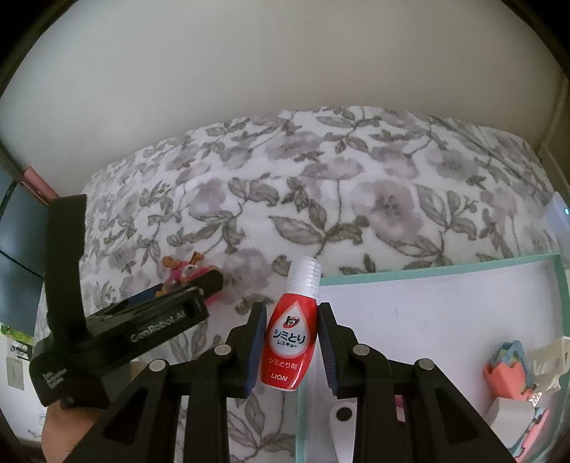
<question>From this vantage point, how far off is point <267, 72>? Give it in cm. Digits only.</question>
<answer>27.6</answer>
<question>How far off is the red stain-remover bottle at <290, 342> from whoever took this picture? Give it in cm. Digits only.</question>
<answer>10.4</answer>
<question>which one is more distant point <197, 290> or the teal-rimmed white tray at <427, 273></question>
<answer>teal-rimmed white tray at <427, 273></answer>
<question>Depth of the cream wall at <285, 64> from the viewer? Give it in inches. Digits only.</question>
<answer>10.3</answer>
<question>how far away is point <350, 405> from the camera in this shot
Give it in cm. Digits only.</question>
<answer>10.5</answer>
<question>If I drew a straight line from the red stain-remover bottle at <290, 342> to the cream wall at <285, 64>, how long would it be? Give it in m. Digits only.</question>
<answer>0.383</answer>
